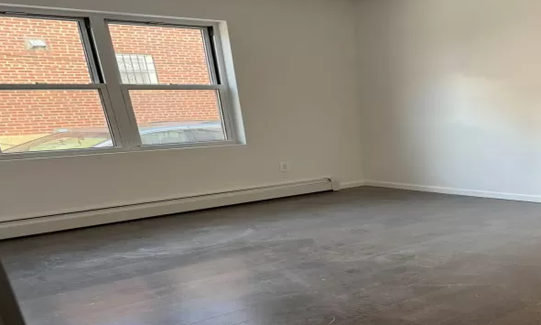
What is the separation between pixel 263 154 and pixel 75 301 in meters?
2.87

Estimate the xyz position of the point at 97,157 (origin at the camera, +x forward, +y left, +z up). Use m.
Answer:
(3.80, 1.79, 0.05)

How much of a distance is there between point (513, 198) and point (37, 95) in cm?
511

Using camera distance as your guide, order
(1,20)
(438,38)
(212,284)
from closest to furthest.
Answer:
(212,284)
(1,20)
(438,38)

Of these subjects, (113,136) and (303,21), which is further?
(303,21)

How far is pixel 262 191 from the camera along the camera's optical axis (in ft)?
15.2

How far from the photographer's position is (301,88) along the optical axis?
192 inches

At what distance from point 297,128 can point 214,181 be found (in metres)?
1.32

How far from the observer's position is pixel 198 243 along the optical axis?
3113 mm

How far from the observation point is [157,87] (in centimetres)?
423

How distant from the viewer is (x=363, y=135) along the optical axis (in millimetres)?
5351

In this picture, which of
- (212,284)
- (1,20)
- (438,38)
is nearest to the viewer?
(212,284)

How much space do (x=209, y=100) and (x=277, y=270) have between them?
2.73 metres

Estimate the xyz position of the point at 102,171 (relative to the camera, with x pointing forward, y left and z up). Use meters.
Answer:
(3.83, 1.75, -0.10)

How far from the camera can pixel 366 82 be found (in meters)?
5.21

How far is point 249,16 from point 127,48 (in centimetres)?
145

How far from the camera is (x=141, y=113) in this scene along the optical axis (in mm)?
4168

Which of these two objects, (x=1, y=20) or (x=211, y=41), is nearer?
(x=1, y=20)

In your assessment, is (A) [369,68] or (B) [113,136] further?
(A) [369,68]

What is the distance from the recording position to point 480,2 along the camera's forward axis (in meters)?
4.04

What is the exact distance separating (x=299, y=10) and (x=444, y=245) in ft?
11.1

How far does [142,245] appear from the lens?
10.3ft

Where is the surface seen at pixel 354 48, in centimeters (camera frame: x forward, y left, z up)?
(522, -119, 161)
